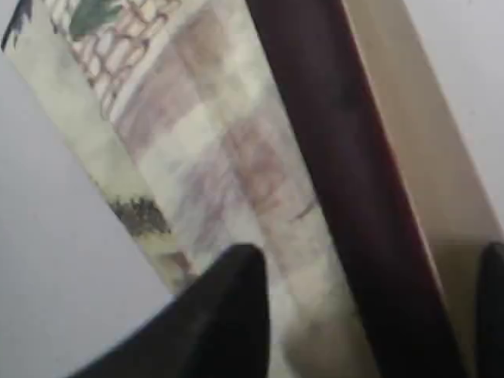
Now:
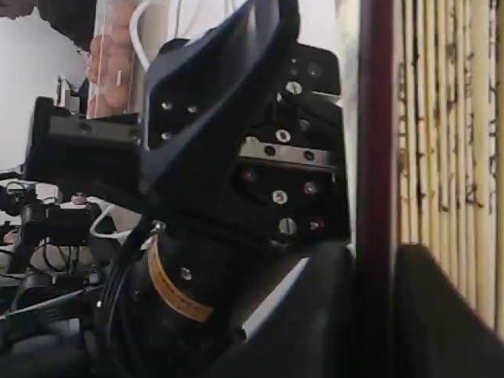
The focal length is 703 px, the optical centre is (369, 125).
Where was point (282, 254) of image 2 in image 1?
moved
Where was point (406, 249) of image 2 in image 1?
on the gripper
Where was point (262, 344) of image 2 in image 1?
on the gripper
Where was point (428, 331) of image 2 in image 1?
on the gripper
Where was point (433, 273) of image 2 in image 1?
on the gripper
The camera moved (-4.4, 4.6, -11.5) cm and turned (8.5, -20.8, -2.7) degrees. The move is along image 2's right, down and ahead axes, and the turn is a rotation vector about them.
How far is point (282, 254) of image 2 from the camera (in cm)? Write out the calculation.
Match in image 1: it moved, so can't triangulate
Depth by eye ~ 25.7 cm
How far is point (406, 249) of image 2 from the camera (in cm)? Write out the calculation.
Match in image 1: it moves with the camera, so can't triangulate
Depth by eye ~ 11.2 cm
